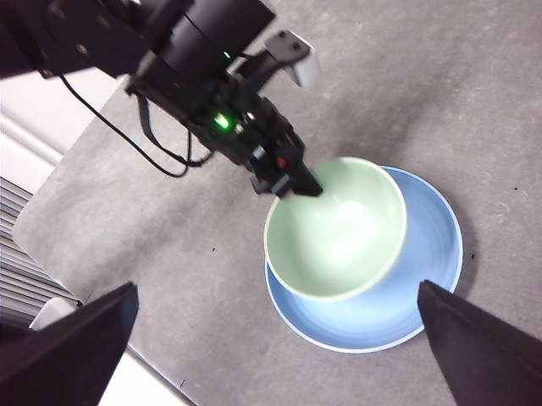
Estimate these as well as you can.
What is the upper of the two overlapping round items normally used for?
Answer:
It is normally used for holding or serving food.
Camera-wise, the plate at pixel <432, 254> or pixel <252, 102>, which is closer?
Answer:
pixel <252, 102>
how much deeper in the frame is pixel <394, 31> than the bowl at pixel <334, 228>
Answer:
148 mm
Pixel <80, 331> and pixel <11, 162>: which of them is farther from the lens?
Answer:
pixel <11, 162>
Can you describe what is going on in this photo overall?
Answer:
A black robotic hand with a small green light is at the rim of a pale green bowl, which is tilted over a blue dish. Dark gripper fingers poke in from the lower left and lower right edges.
Report the point-to-point distance between pixel <80, 331> and pixel <11, 162>.
Answer:
1495 mm
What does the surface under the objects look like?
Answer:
It is a flat, mottled grey surface with small dark specks.
